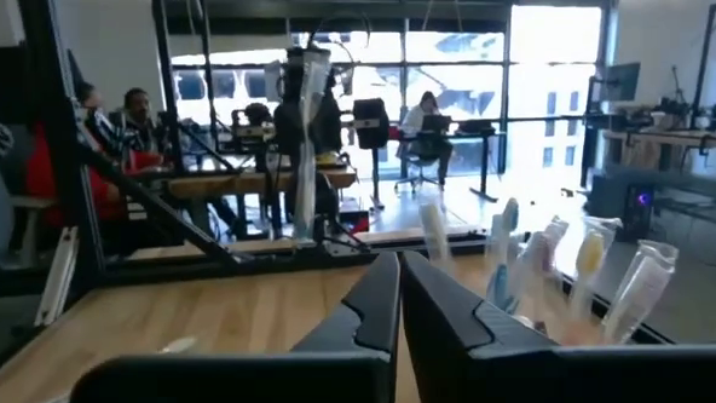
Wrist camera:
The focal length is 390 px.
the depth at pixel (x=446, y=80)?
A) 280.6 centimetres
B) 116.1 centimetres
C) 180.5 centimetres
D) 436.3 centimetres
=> D
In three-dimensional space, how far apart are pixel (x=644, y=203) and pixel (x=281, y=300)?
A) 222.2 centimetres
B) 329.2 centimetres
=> B
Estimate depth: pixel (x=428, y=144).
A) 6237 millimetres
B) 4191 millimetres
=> B
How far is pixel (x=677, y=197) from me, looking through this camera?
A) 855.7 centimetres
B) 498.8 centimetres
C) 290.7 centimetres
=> C
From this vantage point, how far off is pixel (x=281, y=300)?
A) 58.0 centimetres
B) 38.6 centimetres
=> A
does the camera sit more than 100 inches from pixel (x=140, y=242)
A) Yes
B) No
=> B
